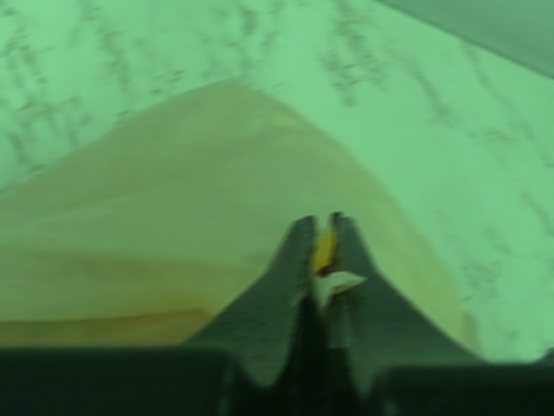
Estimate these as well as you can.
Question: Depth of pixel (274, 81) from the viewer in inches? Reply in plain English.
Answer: Pixel (274, 81) lies at roughly 17 inches from the camera.

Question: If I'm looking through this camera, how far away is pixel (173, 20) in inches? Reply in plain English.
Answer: The camera sees pixel (173, 20) at a depth of 17 inches.

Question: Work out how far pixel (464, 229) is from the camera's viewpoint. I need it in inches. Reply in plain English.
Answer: The depth of pixel (464, 229) is 19 inches.

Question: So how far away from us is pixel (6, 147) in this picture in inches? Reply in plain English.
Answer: The distance from the camera to pixel (6, 147) is 13 inches.

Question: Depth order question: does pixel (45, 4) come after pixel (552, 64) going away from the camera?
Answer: No

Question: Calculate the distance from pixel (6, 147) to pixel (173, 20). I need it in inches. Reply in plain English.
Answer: Pixel (6, 147) and pixel (173, 20) are 6 inches apart.

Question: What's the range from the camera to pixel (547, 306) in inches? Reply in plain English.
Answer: By my estimate, pixel (547, 306) is 19 inches from the camera.

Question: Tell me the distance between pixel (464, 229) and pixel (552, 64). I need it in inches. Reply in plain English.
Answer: The segment joining pixel (464, 229) and pixel (552, 64) has a length of 13 inches.

